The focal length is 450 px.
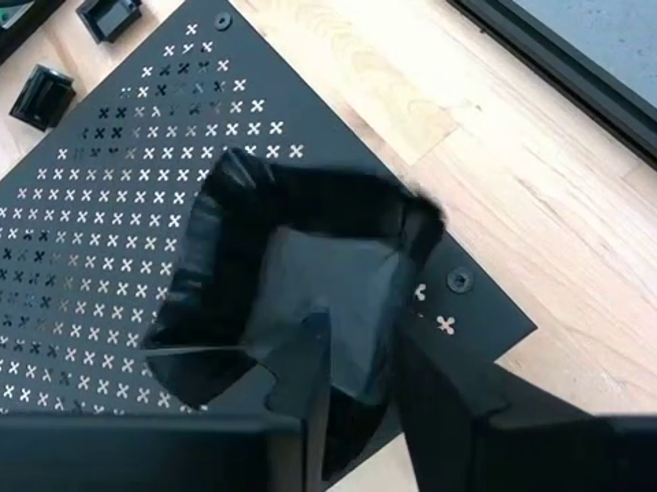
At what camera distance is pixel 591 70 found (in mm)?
306

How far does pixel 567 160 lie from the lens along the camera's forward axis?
0.314m

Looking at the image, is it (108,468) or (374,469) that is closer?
(108,468)

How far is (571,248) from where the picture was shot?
0.990ft

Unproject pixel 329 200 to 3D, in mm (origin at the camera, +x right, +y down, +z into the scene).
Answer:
(0, -13, 129)

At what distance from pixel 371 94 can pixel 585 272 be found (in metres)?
0.205

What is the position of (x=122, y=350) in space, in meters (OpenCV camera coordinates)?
(-0.092, 0.047, 0.193)

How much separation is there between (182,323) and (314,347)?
2.93 inches

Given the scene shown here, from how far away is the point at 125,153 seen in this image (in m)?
0.214

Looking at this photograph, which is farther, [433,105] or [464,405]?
[433,105]

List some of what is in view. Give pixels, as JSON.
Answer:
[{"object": "small glossy black plate", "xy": [299, 279]}]

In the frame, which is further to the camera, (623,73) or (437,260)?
(623,73)

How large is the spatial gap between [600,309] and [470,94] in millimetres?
178

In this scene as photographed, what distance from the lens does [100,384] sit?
0.192 m

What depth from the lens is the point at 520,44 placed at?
1.067 feet

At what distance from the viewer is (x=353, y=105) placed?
364mm

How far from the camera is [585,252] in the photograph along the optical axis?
29.9 centimetres

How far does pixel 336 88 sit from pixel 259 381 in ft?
1.122
